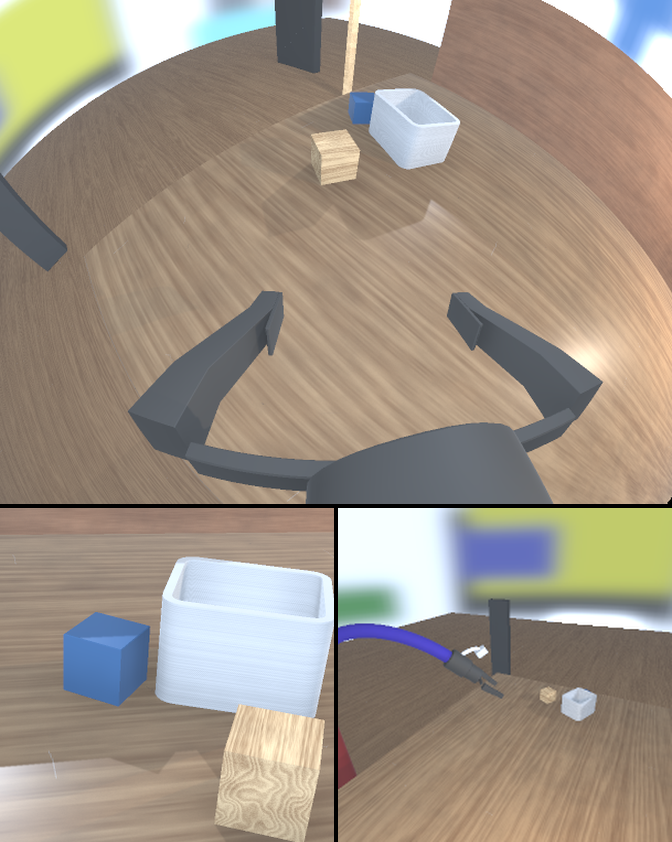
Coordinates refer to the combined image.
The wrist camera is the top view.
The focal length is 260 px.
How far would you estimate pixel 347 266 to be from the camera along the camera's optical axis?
0.259 meters

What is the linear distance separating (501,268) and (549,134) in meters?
0.608

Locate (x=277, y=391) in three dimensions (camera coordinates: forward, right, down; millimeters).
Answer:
(194, -48, 117)

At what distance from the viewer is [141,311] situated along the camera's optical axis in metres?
0.215

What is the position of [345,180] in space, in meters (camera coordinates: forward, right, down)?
(0.320, 0.013, -0.090)

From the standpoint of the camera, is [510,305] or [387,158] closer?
[510,305]

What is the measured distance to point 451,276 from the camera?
260 millimetres

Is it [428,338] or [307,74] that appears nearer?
[428,338]

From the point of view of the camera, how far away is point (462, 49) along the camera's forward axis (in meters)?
0.544

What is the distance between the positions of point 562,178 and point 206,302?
0.654 metres

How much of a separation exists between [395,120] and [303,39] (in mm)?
2416

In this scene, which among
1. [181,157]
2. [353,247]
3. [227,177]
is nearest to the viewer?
[353,247]

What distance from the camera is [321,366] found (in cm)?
20.8

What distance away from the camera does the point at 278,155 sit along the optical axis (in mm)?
340

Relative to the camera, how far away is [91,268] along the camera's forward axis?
23.1 centimetres

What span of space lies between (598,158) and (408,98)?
63.1 centimetres

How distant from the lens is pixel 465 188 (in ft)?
1.089
